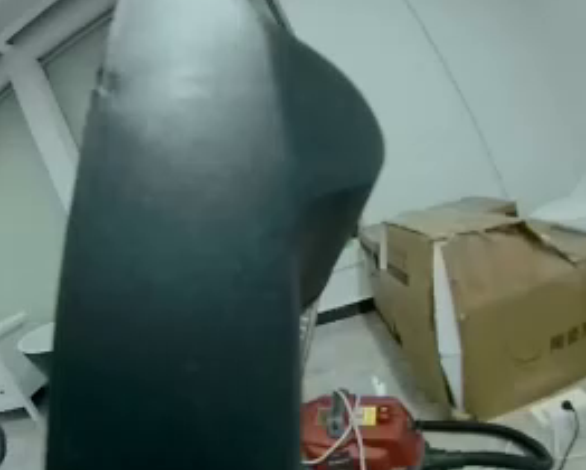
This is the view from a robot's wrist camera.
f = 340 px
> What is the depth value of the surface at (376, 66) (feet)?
6.5
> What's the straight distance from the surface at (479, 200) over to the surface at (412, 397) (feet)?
3.7
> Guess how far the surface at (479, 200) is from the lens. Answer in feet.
6.1
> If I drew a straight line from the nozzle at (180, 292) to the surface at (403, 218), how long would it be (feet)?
4.8
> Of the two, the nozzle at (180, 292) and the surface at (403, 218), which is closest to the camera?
nozzle at (180, 292)
